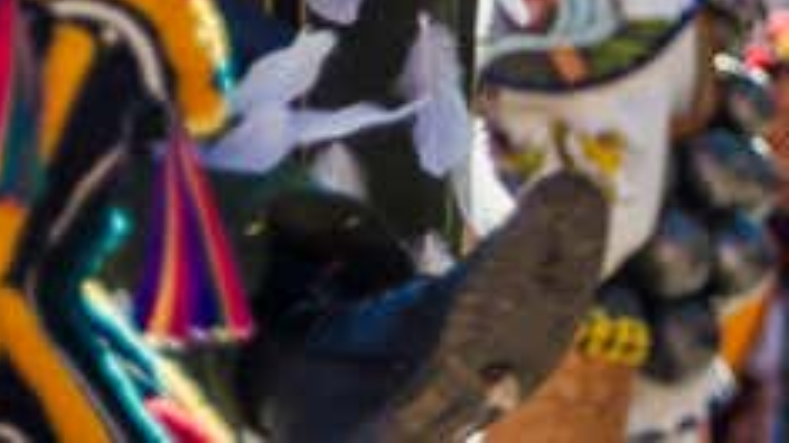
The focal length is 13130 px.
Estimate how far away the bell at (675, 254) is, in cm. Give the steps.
Edges: (704, 227), (652, 292)
Physical span ≈ 13.2 cm
Span in pixels = √((704 - 652)² + (292 - 227)²) = 83 px
Distance = focal length × physical span / span in pixels = 13130 × 13.2 / 83 = 2088.1 cm
